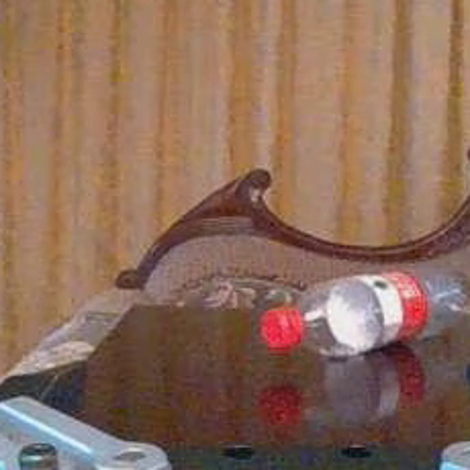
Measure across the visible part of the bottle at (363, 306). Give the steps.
Real size ≈ 6.2 cm
Opposite edges: (355, 274), (374, 347)
Size in pixels = √((374 - 355)² + (347 - 274)²) = 75 px
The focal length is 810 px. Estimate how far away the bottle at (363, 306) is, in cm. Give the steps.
Distance from the camera = focal length · real size / size in pixels = 810 · 6.2 / 75 = 67.0 cm
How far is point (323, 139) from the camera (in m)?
2.50
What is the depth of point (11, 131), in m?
2.54
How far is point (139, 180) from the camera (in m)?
2.55
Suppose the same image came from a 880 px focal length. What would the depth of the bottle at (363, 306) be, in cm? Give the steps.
Distance from the camera = focal length · real size / size in pixels = 880 · 6.2 / 75 = 72.7 cm
